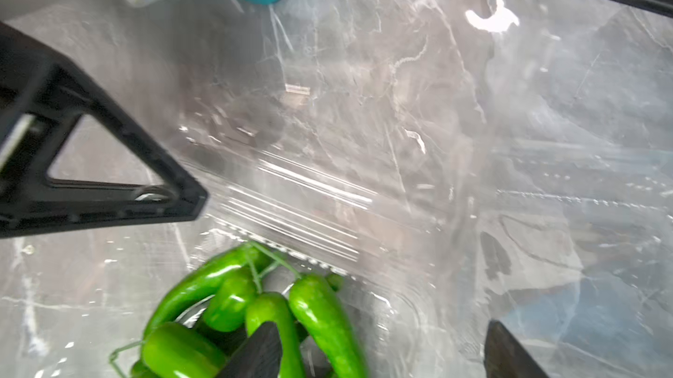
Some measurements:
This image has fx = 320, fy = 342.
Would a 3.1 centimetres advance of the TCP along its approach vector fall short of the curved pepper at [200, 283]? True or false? true
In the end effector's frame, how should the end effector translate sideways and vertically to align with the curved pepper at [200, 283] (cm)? left by 11.1 centimetres and down by 6.1 centimetres
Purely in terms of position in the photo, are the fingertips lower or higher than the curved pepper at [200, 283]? lower
